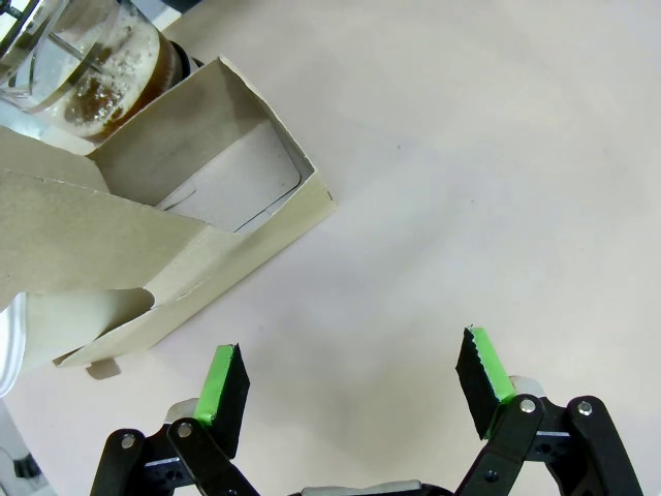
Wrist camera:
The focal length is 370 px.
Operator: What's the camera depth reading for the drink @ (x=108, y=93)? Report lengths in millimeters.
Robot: about 178 millimeters
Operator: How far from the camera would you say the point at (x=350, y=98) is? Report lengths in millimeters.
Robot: about 247 millimeters
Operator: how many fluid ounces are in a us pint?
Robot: there are 16 us fluid ounces in a us pint.
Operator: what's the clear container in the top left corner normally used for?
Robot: holding liquids
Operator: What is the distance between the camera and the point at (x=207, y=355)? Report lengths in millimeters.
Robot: about 252 millimeters
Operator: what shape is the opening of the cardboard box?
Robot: roughly rectangular
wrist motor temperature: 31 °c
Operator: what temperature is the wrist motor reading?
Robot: the wrist motor is at 31 °c.
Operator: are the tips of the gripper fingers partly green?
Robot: yes, both fingertips have green on them.
